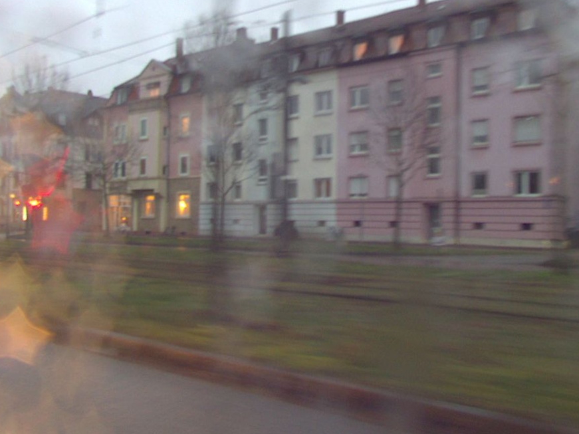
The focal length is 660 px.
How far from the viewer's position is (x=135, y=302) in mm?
10065

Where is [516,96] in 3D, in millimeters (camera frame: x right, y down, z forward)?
(13156, -6780, 38252)

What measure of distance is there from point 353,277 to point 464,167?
27107 millimetres

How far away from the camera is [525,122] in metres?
38.0

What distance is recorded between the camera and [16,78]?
33902mm

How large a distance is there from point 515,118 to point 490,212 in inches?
216

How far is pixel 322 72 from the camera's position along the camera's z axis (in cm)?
4740

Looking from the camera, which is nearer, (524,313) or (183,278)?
(524,313)

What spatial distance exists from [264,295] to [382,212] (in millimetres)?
34422

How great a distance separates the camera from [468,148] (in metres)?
40.2

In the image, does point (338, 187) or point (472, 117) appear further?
point (338, 187)

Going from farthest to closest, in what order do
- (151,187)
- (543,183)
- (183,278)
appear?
(151,187), (543,183), (183,278)

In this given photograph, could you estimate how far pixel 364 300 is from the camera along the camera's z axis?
10.1 m

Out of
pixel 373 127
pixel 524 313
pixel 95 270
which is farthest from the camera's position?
pixel 373 127

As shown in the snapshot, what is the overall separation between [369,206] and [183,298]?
35280 mm

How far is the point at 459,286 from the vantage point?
13114mm

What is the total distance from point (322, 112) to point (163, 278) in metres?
34.9

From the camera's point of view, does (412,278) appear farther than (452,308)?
Yes

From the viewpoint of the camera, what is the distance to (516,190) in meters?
38.6

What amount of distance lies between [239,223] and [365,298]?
43059 millimetres

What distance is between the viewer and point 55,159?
79048mm

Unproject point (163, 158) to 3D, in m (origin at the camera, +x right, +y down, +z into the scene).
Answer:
(-11.29, -5.15, 59.65)

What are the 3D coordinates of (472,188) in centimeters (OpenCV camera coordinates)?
(1115, -168, 4027)
